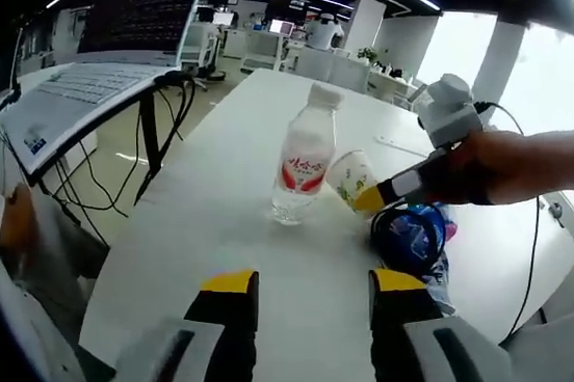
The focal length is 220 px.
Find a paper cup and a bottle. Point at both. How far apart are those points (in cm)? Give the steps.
Paper cup: at (350, 175), depth: about 28.6 cm
Bottle: at (309, 147), depth: about 21.2 cm
Gap across the image: about 6.0 cm
Depth gap = 28.6 - 21.2 = 7.4 cm
Distance = sqrt(gap across the image^2 + depth gap^2) = sqrt(6.0^2 + 7.4^2) = 9.5 cm
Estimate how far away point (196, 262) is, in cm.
19.7
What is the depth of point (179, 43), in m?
0.216
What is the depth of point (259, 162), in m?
0.371
